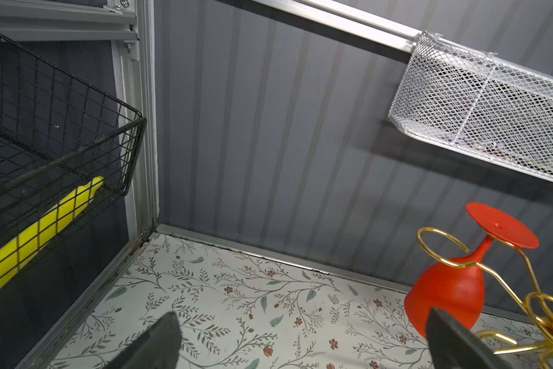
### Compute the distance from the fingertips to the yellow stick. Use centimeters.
19.1

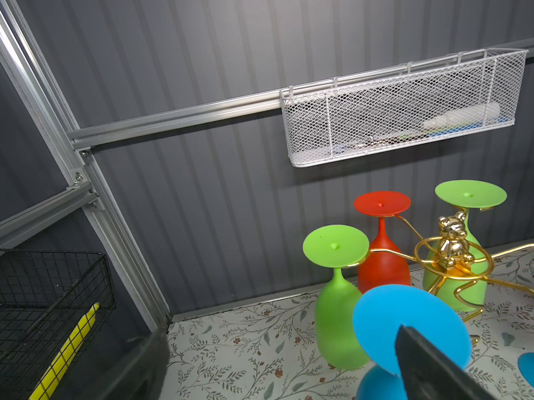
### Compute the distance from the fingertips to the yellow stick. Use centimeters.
28.5

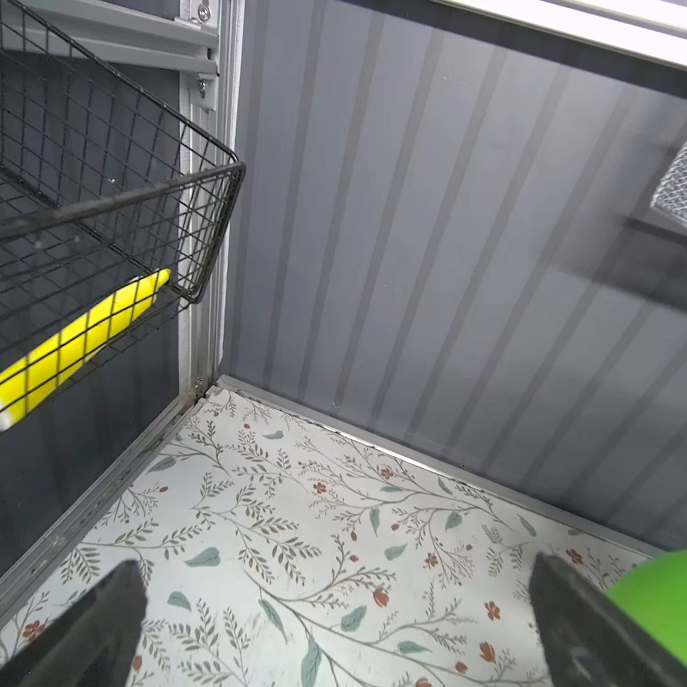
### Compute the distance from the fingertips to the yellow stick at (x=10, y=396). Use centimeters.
12.6

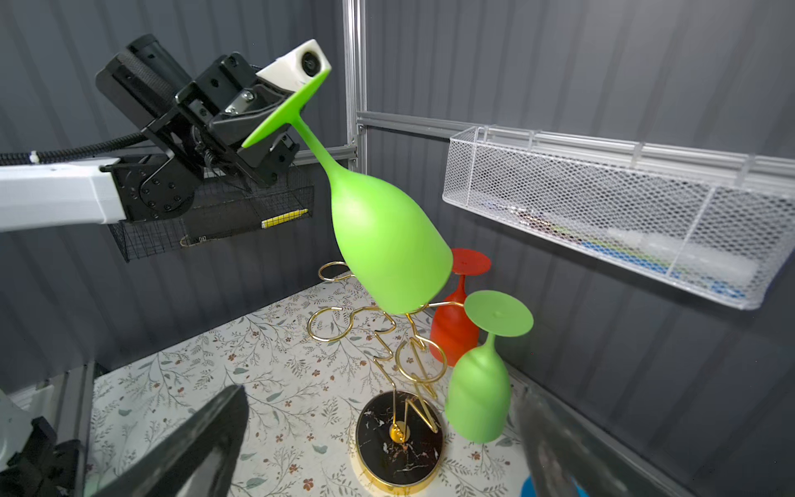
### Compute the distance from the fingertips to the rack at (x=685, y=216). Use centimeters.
38.2

